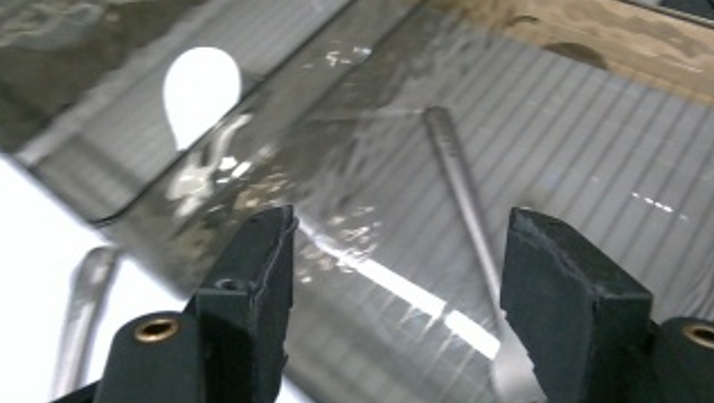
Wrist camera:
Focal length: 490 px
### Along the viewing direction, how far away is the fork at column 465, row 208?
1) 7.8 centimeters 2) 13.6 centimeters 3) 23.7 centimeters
3) 23.7 centimeters

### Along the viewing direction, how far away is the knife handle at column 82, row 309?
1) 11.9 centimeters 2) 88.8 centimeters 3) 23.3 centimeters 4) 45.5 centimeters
3) 23.3 centimeters

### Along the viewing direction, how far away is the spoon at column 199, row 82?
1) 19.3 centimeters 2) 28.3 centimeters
2) 28.3 centimeters

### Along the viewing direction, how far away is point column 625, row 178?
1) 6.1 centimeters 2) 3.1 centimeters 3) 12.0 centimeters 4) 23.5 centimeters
4) 23.5 centimeters

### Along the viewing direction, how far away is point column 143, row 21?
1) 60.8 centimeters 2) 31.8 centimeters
2) 31.8 centimeters

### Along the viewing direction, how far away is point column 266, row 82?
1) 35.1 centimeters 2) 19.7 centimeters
2) 19.7 centimeters

